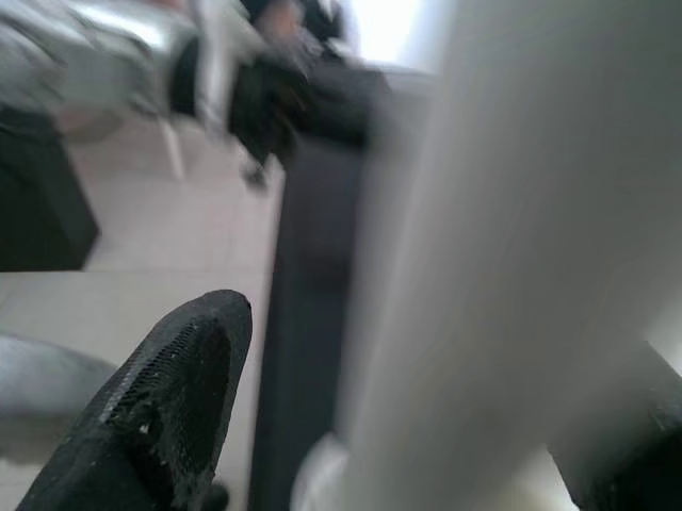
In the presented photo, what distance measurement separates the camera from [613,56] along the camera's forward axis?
0.144 feet

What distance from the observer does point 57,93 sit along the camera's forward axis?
8.79 inches

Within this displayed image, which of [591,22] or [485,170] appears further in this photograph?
[485,170]

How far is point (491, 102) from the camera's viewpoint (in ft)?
0.23

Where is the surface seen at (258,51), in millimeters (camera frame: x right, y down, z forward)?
(-39, -96, 210)

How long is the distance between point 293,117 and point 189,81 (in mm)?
56

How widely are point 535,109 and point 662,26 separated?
0.060ft

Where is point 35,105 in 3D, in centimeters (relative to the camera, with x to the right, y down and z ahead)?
(-15.6, -7.5, 22.4)

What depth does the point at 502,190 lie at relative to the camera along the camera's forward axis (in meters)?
0.07

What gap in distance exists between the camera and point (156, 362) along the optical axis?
0.225 feet

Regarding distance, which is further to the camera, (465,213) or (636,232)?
(465,213)

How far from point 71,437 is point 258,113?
0.610ft

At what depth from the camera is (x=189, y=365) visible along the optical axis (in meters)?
0.07

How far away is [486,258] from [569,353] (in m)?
0.02

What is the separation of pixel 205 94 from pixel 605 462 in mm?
220

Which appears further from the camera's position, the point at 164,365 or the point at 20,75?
the point at 20,75

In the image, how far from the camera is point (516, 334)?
55mm

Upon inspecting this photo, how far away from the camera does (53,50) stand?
21.2cm

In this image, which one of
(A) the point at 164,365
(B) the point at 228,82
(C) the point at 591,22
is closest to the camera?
(C) the point at 591,22

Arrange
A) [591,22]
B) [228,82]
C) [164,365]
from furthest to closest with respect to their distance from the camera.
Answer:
1. [228,82]
2. [164,365]
3. [591,22]

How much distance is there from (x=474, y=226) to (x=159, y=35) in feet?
0.67

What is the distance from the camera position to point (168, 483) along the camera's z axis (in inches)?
2.64

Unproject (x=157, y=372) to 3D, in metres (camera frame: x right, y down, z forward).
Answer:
(-0.028, 0.019, 0.067)
